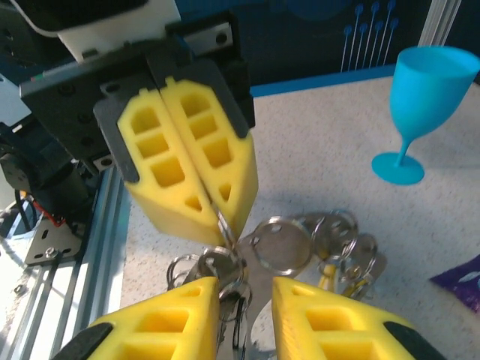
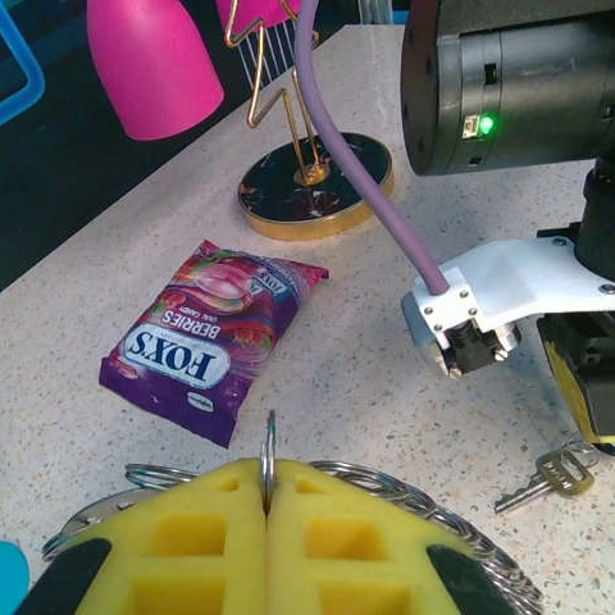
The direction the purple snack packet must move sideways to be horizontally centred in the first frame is left.
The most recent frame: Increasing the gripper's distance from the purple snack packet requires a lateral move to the right.
